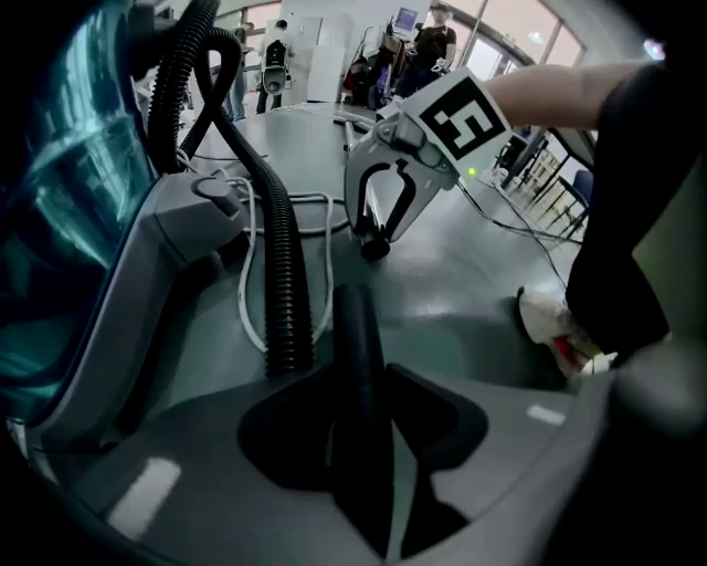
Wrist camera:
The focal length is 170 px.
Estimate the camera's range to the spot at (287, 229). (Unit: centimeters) 16.6
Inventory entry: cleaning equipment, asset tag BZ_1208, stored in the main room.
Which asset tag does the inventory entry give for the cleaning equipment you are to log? Asset tag BZ_1208
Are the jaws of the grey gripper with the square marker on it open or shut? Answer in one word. Open
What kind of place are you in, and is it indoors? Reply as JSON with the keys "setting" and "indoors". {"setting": "large room with people and windows", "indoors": true}
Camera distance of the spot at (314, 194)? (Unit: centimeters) 26.2
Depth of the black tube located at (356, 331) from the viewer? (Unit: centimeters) 10.5
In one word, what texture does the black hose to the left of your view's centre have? Ribbed
